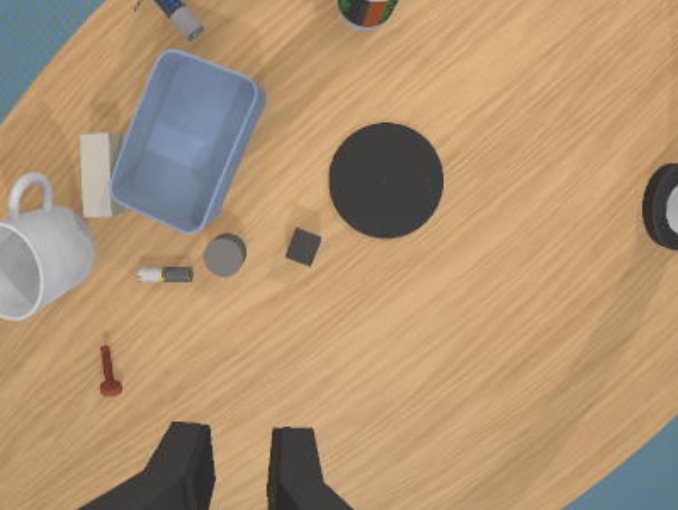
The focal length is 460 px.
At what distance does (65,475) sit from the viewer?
0.460 m

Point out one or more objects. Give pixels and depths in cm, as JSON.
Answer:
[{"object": "bin", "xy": [186, 141], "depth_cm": 36.9}, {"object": "battery", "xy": [165, 274], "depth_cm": 38.6}, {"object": "coaster", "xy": [386, 181], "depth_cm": 38.3}, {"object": "cube", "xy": [303, 247], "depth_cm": 37.5}, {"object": "cylinder", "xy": [225, 255], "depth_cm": 37.5}, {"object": "box", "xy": [99, 174], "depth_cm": 34.6}]

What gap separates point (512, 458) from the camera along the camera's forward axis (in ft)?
1.532

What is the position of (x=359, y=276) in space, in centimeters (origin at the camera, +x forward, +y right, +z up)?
(40.7, 1.8, -1.9)

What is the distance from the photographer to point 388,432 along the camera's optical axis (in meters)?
0.449

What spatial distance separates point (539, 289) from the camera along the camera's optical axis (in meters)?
0.417

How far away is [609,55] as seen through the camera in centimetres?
36.4

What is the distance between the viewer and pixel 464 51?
1.188 feet

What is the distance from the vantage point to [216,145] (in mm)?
371

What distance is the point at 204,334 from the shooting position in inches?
16.37
